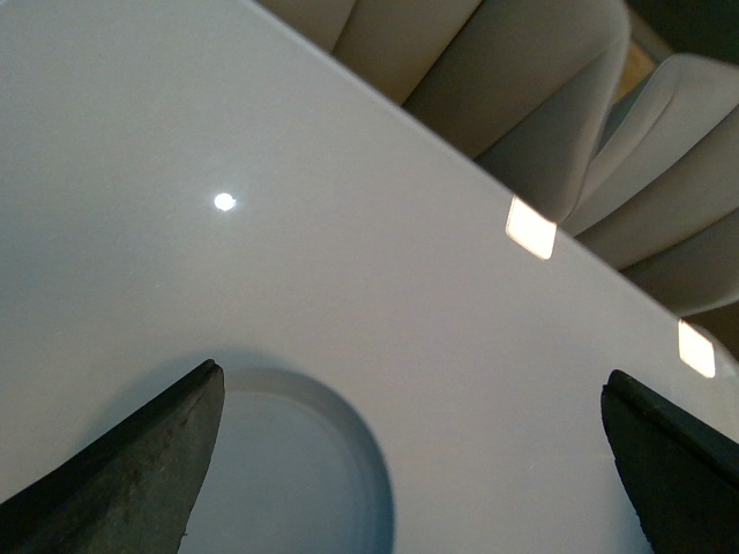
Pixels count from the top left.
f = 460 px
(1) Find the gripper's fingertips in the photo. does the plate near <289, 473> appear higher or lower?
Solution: lower
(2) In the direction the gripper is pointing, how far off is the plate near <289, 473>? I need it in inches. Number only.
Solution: 5.1
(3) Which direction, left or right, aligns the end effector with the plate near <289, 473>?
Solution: left
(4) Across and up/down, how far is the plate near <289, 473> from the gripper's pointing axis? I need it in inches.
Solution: left: 2.5, down: 7.9
